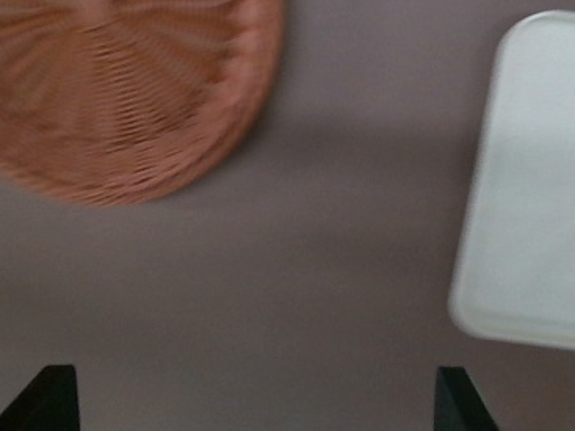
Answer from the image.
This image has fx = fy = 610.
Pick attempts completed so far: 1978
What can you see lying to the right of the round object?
A pale, flat rectangular item with rounded corners lies to the right of the round object.
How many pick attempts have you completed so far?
I have completed 1978 pick attempts so far.
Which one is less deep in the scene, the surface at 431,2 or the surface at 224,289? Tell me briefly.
Closer: the surface at 431,2
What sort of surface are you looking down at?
A plain greyish-brown flat surface
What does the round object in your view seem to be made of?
Woven wicker or a similar material
